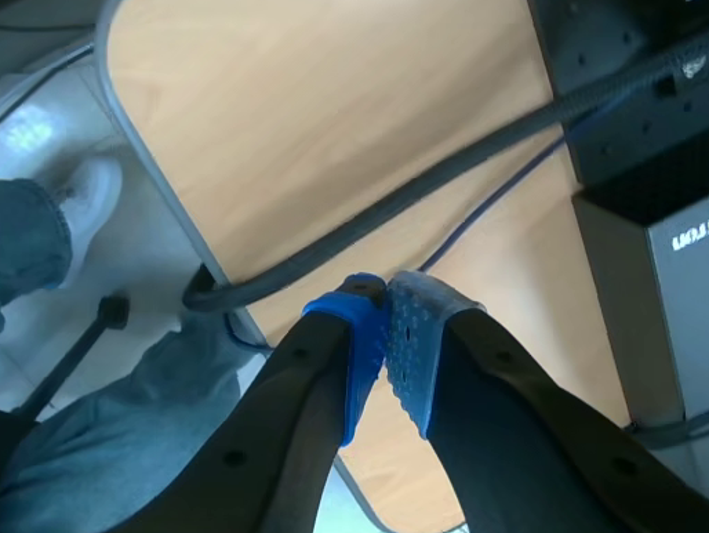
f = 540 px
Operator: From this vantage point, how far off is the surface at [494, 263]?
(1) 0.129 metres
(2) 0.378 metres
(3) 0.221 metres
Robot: (2) 0.378 metres
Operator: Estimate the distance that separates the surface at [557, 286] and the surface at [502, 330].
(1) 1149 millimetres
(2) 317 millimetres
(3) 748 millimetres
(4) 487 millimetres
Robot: (2) 317 millimetres
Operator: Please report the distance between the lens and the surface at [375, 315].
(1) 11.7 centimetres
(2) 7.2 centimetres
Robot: (1) 11.7 centimetres
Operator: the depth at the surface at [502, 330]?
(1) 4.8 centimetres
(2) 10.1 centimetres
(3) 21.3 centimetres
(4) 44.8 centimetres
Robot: (2) 10.1 centimetres
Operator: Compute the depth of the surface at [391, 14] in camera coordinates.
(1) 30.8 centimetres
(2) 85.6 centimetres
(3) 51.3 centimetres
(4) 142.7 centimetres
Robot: (1) 30.8 centimetres
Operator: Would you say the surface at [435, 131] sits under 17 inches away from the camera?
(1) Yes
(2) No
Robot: (1) Yes
